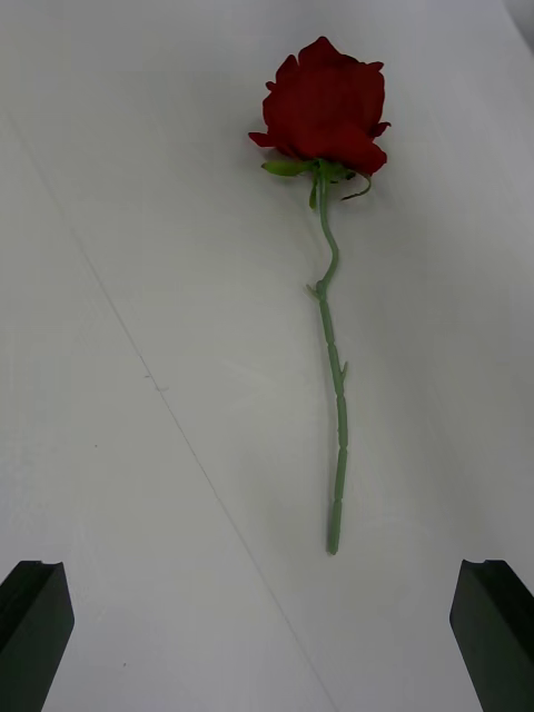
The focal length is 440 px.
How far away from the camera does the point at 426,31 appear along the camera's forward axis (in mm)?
372

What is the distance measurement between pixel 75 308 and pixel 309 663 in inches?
9.81

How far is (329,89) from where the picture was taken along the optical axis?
10.02 inches

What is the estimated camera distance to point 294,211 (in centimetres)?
30.4

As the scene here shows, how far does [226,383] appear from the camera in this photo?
0.269 meters

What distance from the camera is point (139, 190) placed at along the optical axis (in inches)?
10.87

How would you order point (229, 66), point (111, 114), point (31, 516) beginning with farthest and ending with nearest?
point (229, 66) → point (111, 114) → point (31, 516)

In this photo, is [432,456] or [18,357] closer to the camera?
[18,357]

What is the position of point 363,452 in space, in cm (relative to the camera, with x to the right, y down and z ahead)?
(6.5, 6.3, 28.6)

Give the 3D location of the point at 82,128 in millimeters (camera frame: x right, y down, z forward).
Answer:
(-115, -145, 274)

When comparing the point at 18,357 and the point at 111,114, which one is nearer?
the point at 18,357

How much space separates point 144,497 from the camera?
24.5 centimetres

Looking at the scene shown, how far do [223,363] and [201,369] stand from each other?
14mm

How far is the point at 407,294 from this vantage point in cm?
31.7

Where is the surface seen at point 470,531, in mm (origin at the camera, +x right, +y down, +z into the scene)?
(141, 120, 297)

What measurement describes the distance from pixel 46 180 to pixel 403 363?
0.848ft

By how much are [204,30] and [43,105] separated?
0.425 ft

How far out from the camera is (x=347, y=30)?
0.348 metres

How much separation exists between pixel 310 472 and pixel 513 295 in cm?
21.9

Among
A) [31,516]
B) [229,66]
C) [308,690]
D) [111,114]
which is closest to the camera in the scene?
[31,516]

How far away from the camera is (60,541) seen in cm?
23.0

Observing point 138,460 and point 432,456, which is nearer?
point 138,460

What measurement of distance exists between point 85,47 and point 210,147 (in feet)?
0.338
